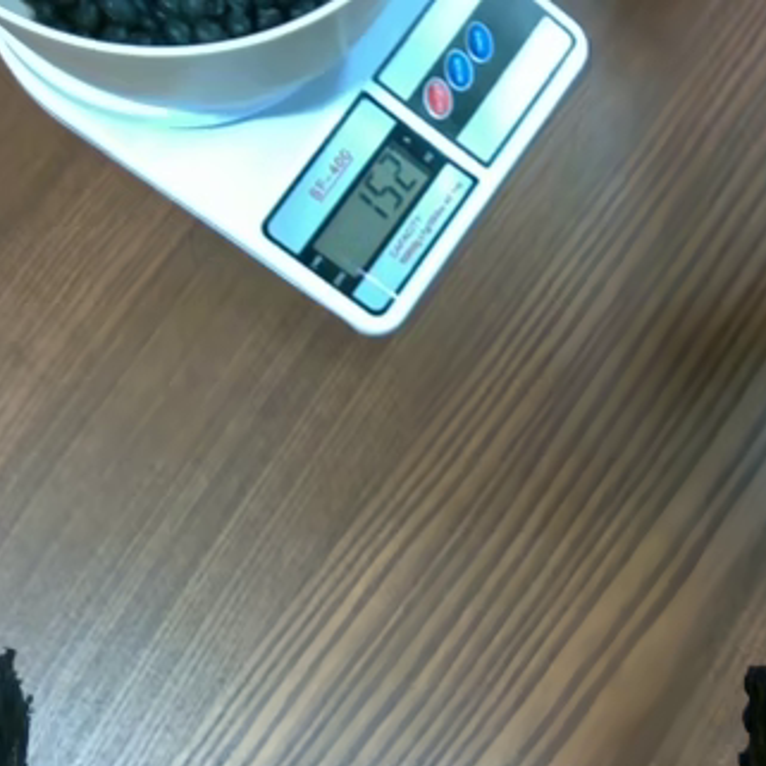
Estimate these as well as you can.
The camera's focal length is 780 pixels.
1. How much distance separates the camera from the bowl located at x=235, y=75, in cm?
21.2
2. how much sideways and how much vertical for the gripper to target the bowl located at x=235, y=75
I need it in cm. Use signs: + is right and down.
[-4.6, -6.7]
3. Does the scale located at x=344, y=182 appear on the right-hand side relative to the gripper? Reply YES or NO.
NO
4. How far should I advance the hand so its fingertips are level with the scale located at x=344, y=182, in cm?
22.6
